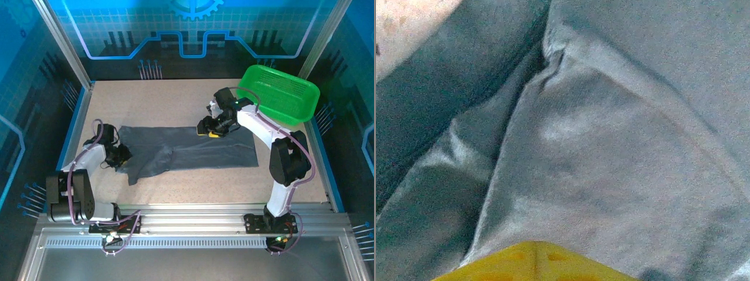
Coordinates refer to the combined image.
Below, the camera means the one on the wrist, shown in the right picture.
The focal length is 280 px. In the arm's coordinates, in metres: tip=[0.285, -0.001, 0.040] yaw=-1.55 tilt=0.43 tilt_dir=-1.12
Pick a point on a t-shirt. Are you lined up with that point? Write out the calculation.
T-shirt: at (626, 161)
Spot straight below the gripper: (509, 215)
Gap right in the image ≈ 0.058 m
Gap up in the image ≈ 0.016 m
Image right, in the arm's axes = (cos(yaw), sin(yaw)) = (cos(-1.55), sin(-1.55)) = (0.021, -1.000)
Image up, in the arm's axes = (-sin(yaw), cos(yaw)) = (1.000, 0.021)
Move = gap right × image right + gap up × image up = 0.058 × (0.021, -1.000) + 0.016 × (1.000, 0.021) = (0.017, -0.058) m
Goal = tip + move = (0.285, -0.001) + (0.017, -0.058) = (0.302, -0.059) m
Distance to move = √(0.017² + (-0.058)²) = 0.060 m
Lined up (within 0.02 m)? 0.060 ≥ 0.02, so no
